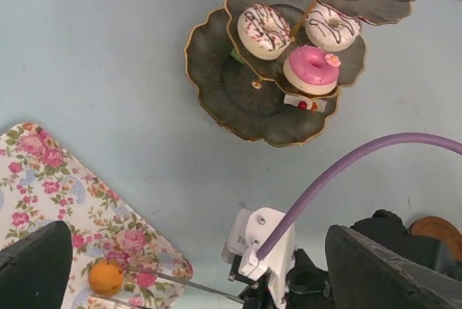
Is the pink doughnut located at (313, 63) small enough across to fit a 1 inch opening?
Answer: Nope
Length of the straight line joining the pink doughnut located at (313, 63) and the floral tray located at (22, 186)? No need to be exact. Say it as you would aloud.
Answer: Fifteen inches
